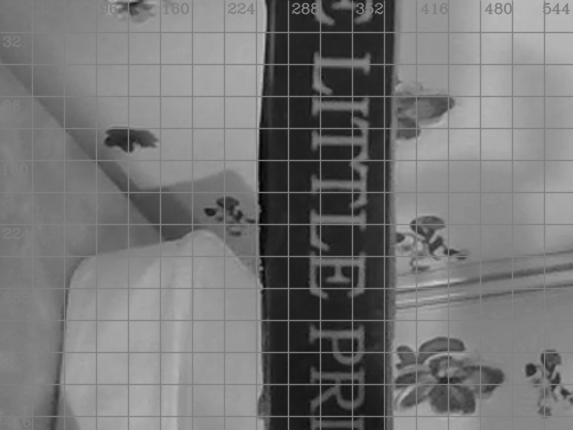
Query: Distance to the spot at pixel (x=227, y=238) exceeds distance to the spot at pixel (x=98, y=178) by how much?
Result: 14.8 cm
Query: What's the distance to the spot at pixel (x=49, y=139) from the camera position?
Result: 55.3 cm
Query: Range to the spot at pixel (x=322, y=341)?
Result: 5.7 cm
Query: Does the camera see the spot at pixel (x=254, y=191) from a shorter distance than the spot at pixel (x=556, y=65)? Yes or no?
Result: no
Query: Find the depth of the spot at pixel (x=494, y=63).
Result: 55.0 cm
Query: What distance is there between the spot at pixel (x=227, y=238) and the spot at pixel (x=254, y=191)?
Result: 8.8 cm
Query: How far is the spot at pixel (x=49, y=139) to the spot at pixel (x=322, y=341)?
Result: 52.8 cm
